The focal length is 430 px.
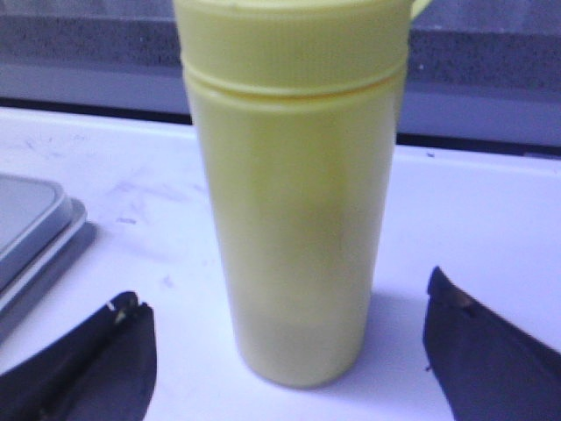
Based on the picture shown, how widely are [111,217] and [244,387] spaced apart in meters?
0.156

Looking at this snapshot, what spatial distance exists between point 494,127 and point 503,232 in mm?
103

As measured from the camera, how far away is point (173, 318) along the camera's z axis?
22.8 cm

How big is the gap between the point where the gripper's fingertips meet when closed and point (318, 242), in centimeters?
2.9

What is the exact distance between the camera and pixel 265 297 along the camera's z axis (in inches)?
6.21

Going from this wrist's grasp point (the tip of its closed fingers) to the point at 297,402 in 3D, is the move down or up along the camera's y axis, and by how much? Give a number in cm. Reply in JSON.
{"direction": "down", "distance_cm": 5.7}

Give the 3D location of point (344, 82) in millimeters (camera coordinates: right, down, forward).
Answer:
(16, -28, 102)

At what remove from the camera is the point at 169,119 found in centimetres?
39.8

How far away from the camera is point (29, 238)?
23.1 cm

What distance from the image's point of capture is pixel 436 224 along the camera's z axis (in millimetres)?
279

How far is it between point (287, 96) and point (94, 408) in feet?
0.255

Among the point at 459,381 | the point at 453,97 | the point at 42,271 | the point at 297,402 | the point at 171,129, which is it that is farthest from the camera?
the point at 171,129

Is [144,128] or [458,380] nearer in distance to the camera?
[458,380]

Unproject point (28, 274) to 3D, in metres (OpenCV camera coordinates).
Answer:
(-0.132, 0.039, 0.230)

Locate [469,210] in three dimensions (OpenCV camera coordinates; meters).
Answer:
(0.127, 0.006, 0.289)

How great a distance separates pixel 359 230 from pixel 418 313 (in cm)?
10.9

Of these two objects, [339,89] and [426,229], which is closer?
[339,89]

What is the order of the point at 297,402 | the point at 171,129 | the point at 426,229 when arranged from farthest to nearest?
the point at 171,129
the point at 426,229
the point at 297,402

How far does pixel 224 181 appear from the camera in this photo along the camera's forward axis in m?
0.128

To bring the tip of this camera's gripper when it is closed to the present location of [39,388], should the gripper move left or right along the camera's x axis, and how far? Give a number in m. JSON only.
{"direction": "left", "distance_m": 0.041}

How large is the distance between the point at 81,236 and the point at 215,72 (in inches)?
8.41

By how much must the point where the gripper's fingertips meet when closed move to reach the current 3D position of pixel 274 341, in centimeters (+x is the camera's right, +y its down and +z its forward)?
(-0.4, 2.5, 5.9)

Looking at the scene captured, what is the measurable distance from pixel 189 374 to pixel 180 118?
25.0cm

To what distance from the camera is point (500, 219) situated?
0.281m

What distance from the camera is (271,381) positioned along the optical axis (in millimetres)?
199

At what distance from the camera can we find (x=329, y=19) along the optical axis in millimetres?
93

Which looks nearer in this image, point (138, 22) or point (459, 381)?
point (459, 381)
